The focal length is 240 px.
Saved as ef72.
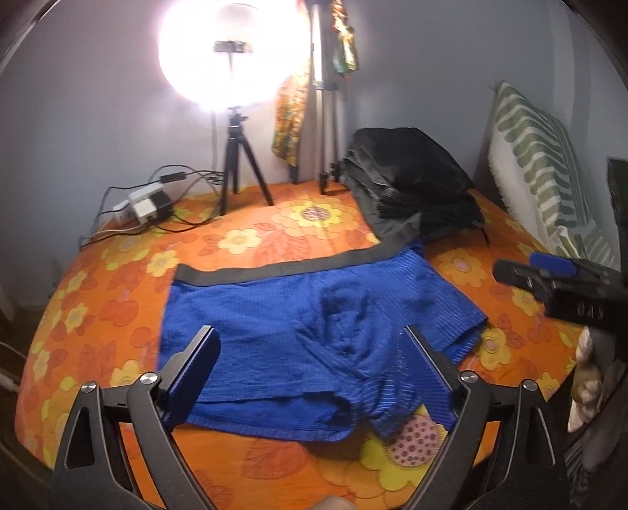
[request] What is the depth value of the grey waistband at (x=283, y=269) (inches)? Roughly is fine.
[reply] 13
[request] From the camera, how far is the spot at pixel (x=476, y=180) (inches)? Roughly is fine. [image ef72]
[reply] 27
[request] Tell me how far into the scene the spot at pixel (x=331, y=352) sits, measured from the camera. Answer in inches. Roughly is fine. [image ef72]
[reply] 9
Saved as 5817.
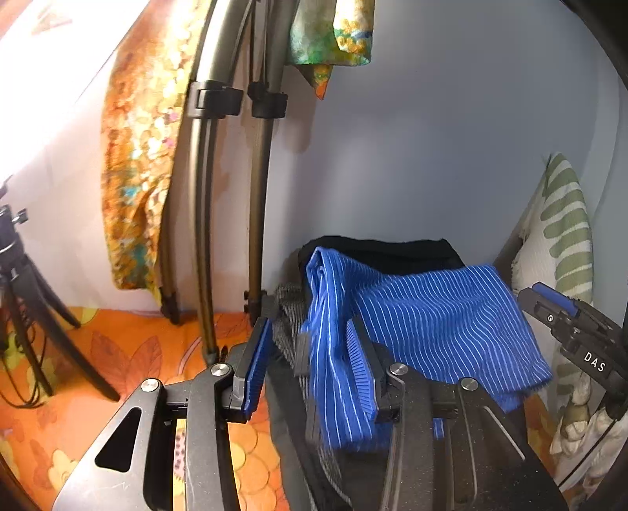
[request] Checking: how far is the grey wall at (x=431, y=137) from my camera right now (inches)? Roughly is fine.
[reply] 9
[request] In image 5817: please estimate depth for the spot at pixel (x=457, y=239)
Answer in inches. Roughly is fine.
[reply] 14
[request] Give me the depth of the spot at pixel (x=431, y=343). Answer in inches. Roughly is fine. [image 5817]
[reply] 6
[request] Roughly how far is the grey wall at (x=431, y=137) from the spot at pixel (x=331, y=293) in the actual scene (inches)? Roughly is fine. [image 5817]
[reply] 9
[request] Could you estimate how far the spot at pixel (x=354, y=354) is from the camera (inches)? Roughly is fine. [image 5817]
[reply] 4
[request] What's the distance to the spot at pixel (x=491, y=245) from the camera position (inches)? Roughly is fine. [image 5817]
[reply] 16
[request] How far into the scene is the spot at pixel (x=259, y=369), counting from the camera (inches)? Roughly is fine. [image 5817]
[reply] 3
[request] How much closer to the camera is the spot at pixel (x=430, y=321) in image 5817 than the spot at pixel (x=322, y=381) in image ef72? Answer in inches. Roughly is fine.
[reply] 2
